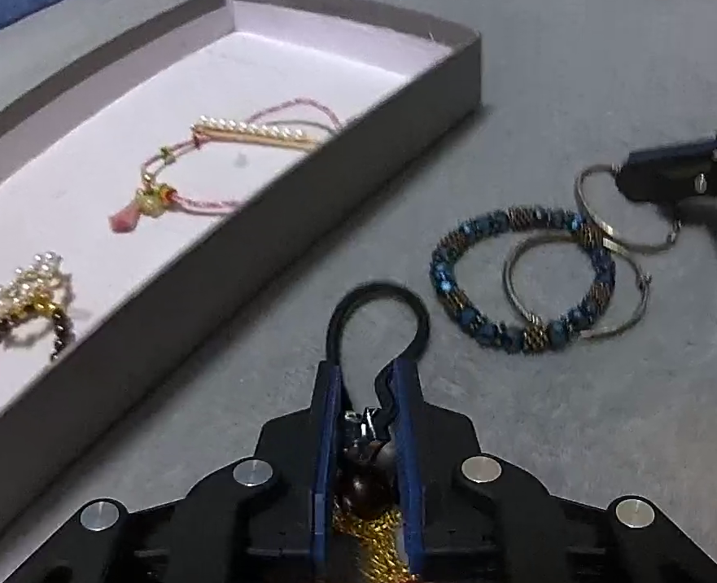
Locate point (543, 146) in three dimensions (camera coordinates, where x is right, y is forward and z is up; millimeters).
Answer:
(79, 197, 61)

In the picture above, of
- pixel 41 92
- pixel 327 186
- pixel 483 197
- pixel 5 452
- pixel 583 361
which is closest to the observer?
pixel 5 452

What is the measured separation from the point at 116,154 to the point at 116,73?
7.1cm

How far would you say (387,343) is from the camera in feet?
0.478

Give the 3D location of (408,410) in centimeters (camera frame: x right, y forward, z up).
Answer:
(1.0, 10.0, -2.4)

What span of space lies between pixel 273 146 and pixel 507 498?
179mm

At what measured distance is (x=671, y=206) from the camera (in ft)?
0.548

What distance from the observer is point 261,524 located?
0.073 m

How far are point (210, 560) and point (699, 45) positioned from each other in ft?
1.258

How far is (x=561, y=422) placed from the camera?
12.3 cm

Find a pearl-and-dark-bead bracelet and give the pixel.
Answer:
[22, 292]

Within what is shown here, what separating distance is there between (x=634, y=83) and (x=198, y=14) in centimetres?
26.7

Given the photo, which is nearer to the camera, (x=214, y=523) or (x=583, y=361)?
(x=214, y=523)

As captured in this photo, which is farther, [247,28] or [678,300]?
[247,28]

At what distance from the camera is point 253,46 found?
281 millimetres

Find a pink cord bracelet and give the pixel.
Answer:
[247, 138]

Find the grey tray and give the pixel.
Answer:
(223,284)

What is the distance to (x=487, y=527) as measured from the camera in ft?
0.230

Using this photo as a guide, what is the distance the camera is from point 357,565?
105 mm

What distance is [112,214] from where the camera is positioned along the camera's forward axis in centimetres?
19.6
